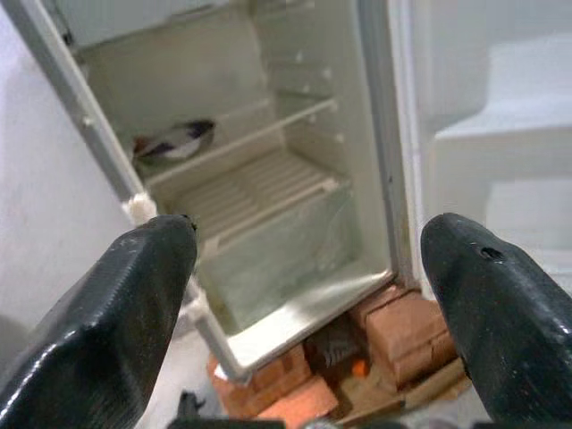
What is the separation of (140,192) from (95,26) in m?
0.230

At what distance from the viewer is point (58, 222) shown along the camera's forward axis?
2.972 feet

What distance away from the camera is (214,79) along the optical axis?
0.844 metres

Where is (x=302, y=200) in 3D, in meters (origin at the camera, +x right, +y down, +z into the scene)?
(0.031, -0.029, 0.762)

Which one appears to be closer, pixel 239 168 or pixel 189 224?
pixel 189 224

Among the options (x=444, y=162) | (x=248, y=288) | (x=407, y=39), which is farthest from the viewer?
(x=248, y=288)

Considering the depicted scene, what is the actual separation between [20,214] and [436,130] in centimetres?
93.4

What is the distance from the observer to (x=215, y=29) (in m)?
0.813

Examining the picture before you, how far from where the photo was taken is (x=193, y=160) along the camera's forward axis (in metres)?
0.619

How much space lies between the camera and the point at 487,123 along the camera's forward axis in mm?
517

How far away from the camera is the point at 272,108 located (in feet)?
2.920

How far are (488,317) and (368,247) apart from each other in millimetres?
824

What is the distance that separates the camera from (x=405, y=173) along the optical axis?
0.588 meters

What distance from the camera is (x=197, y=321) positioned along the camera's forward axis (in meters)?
0.633

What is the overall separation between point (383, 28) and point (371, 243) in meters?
0.476

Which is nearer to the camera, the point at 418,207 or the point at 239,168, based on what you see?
the point at 418,207

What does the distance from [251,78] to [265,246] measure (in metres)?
0.419

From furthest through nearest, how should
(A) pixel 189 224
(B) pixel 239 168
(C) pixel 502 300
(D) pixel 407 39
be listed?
(B) pixel 239 168
(D) pixel 407 39
(A) pixel 189 224
(C) pixel 502 300

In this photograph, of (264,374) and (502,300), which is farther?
(264,374)

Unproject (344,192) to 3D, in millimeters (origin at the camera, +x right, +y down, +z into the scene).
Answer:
(127, -49, 808)

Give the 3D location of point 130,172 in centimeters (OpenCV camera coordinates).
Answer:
(-21.8, -5.8, 49.7)

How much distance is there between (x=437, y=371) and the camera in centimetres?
84.0

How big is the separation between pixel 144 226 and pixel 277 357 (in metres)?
0.772
